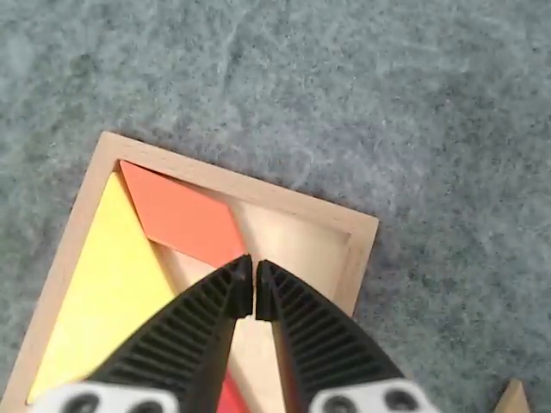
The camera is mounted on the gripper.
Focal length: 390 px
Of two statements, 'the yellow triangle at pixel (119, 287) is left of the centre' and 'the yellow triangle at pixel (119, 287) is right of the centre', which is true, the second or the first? the first
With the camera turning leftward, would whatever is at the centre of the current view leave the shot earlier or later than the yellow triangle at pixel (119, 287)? earlier
